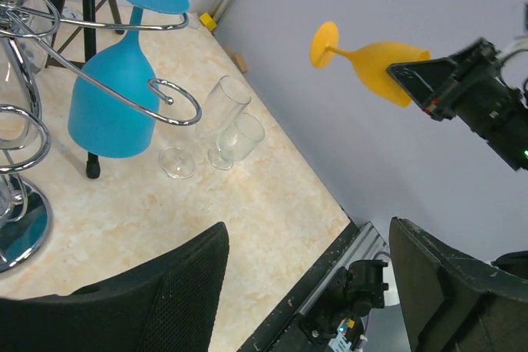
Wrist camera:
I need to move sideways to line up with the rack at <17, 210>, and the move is 363 mm to the left.
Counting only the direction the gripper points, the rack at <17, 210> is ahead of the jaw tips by 152 mm.
